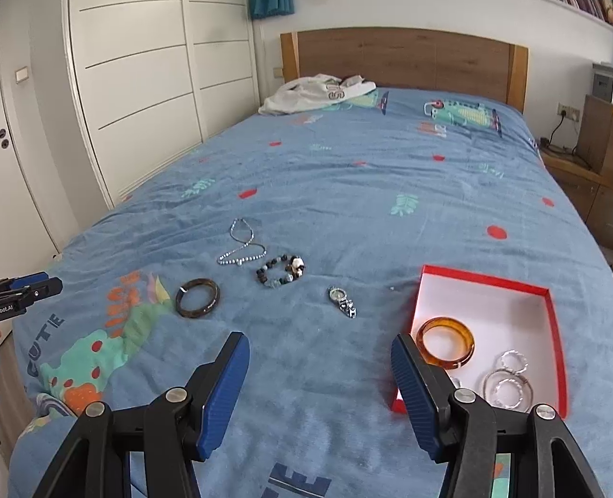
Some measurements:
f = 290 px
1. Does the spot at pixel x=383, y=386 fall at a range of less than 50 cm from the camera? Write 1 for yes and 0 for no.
1
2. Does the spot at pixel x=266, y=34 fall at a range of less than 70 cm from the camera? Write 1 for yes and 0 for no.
0
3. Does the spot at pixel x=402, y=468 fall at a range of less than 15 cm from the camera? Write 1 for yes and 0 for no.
0
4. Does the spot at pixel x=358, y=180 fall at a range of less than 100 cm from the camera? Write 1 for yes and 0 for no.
1
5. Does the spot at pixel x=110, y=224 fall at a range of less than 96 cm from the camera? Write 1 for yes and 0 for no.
1
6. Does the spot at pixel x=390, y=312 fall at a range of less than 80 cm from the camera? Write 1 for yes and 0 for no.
1
